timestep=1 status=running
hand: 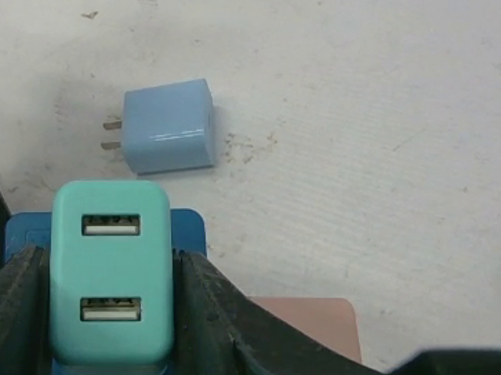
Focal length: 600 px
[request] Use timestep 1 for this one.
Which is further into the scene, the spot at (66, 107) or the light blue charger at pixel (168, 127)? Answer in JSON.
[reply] {"value": "spot at (66, 107)"}
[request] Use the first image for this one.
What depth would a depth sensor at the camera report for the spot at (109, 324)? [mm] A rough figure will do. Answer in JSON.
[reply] {"value_mm": 117}
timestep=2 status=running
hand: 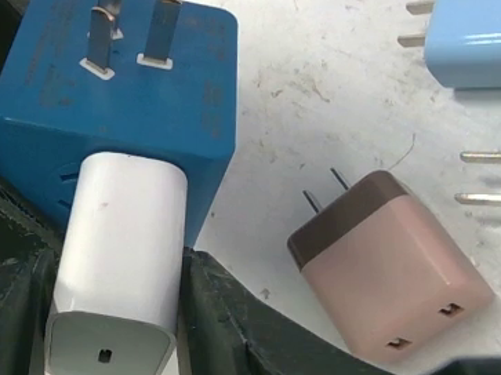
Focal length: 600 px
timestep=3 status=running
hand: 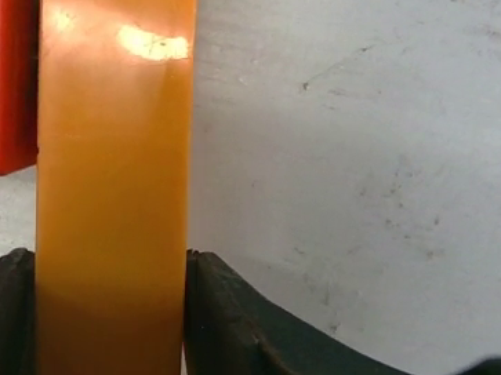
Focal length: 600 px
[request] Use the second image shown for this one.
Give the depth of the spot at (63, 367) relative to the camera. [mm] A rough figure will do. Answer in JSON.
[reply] {"value_mm": 129}
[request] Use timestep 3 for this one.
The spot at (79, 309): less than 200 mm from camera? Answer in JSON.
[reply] {"value": true}
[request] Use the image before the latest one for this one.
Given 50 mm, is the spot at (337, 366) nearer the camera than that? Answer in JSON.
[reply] {"value": false}
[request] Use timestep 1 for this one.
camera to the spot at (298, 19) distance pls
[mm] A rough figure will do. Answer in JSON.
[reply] {"value_mm": 347}
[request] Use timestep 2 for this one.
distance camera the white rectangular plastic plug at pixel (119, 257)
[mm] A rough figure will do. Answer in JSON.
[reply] {"value_mm": 121}
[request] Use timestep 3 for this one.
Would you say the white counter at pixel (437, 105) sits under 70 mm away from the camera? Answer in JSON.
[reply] {"value": false}
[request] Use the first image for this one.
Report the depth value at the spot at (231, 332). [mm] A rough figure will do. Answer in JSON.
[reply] {"value_mm": 91}
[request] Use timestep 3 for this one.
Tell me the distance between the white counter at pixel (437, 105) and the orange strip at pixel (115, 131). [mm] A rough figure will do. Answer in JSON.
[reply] {"value_mm": 96}
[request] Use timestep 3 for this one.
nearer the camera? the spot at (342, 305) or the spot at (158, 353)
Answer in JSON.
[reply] {"value": "spot at (158, 353)"}
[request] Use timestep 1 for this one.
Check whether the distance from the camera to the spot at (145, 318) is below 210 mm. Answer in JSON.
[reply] {"value": true}
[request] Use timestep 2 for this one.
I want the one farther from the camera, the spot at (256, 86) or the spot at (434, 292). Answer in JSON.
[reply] {"value": "spot at (256, 86)"}
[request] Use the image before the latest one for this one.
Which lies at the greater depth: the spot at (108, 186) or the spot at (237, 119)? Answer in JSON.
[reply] {"value": "spot at (237, 119)"}
